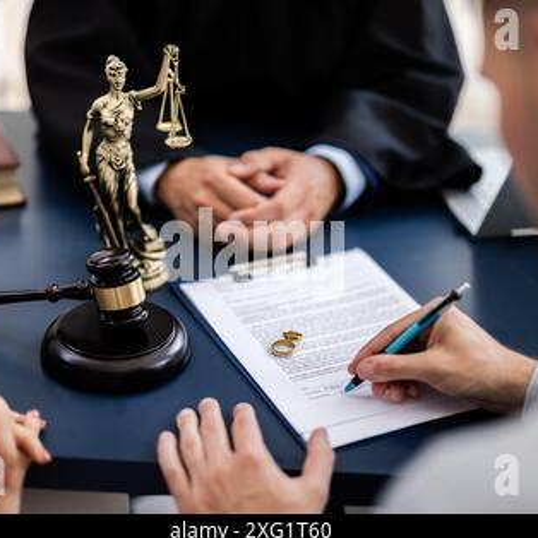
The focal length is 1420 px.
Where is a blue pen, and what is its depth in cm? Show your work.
Position in the image: (415, 329)
Opposite edges: (345, 391), (468, 285)
Apparent span = √((468 − 345)² + (391 − 285)²) = 162 px
Real span ≈ 14.5 cm
Depth = focal length × real span ÷ apparent span = 1420 × 14.5 ÷ 162 = 127.1 cm
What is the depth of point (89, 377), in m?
1.28
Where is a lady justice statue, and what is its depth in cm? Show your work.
Position in the image: (122, 160)
Opposite edges: (144, 286), (163, 48)
Apparent span = √((163 − 144)² + (286 − 48)²) = 239 px
Real span ≈ 23.0 cm
Depth = focal length × real span ÷ apparent span = 1420 × 23.0 ÷ 239 = 136.7 cm
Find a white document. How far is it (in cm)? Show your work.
Position in the image: (324, 346)
Opposite edges: (218, 278), (434, 418)
Apparent span = √((434 − 218)² + (418 − 278)²) = 257 px
Real span ≈ 25.1 cm
Depth = focal length × real span ÷ apparent span = 1420 × 25.1 ÷ 257 = 138.7 cm
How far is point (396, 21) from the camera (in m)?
1.75
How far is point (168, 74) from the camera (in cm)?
129.4
